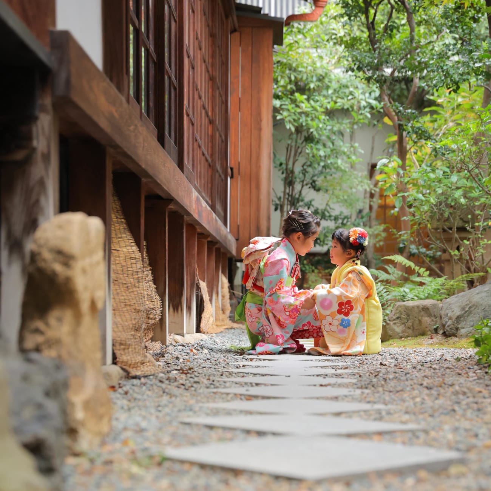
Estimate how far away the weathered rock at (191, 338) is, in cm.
496.5
